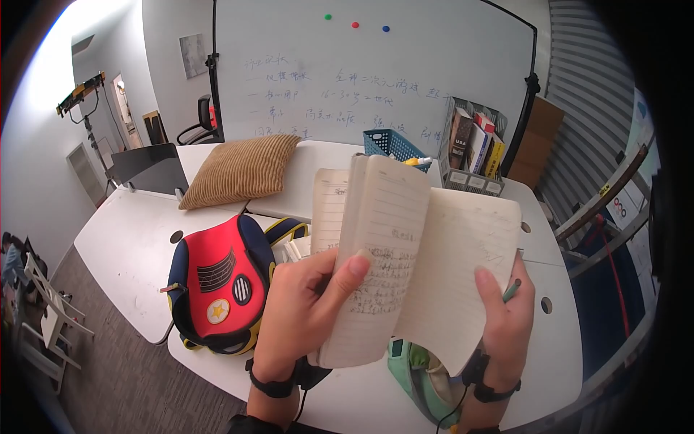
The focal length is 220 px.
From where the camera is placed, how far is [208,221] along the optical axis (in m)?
0.66

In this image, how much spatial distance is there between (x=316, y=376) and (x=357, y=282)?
16.1 cm

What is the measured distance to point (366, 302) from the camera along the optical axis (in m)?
0.19

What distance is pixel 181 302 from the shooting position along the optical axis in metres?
0.36

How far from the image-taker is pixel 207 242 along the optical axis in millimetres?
500

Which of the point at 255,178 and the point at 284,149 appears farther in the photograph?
the point at 284,149

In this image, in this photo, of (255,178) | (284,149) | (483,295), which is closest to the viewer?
(483,295)

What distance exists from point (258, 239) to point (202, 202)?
13.25 inches

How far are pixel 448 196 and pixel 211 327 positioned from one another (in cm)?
47.3

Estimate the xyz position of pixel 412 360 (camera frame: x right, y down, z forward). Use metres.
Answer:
(0.147, 0.238, 0.319)

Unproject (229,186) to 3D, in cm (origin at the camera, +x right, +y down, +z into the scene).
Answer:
(-31.3, -12.2, 64.1)

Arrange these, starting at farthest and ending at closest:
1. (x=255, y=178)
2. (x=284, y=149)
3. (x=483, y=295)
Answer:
(x=284, y=149) → (x=255, y=178) → (x=483, y=295)

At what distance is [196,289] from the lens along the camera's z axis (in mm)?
421

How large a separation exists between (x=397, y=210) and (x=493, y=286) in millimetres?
127

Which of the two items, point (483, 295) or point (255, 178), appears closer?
point (483, 295)

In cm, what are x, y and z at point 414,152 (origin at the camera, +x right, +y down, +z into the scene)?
(30.4, -26.2, 72.3)

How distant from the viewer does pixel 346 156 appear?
990mm

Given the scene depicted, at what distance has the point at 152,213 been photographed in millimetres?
690

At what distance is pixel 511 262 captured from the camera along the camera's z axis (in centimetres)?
15.4

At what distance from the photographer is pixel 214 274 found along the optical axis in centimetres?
47.3

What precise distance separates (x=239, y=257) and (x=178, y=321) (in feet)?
0.64

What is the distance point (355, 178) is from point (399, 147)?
0.70 metres

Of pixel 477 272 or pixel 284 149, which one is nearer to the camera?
pixel 477 272
